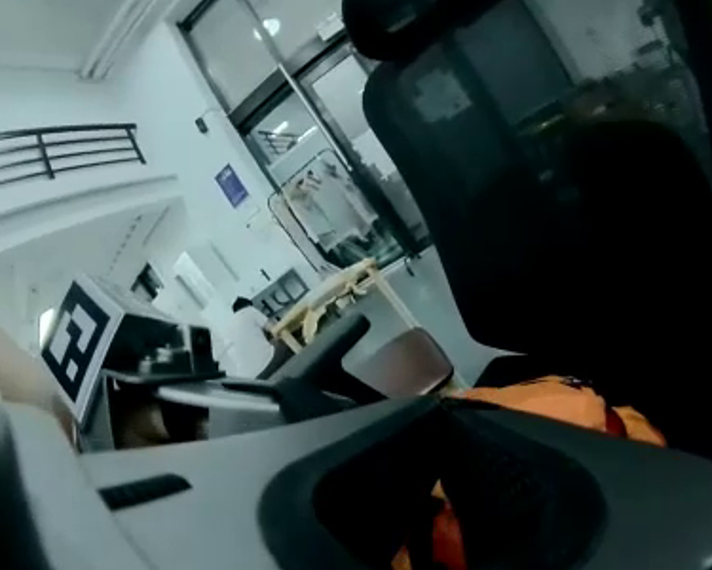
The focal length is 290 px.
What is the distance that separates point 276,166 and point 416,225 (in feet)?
5.974

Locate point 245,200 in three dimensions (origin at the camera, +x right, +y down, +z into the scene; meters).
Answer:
(-1.301, -0.940, 3.282)

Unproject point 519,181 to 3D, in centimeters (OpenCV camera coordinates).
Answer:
(20.4, -13.3, 30.9)

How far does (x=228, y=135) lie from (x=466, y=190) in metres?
3.525

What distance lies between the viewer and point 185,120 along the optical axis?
3.114 meters

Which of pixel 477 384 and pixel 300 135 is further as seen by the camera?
pixel 300 135

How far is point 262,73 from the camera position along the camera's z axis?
9.544 feet

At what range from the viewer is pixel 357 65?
8.463ft

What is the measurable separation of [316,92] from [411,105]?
10.116 feet

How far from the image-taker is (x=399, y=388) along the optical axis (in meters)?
0.685

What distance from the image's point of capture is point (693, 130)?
0.125 metres

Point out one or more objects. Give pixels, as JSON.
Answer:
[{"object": "dark strap", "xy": [428, 551]}]

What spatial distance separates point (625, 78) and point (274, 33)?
3.905 metres

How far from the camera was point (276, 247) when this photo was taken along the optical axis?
3.407 m

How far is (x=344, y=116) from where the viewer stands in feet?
9.367

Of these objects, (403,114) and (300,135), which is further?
(300,135)

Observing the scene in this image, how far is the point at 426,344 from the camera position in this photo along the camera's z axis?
2.536ft

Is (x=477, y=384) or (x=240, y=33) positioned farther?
(x=240, y=33)
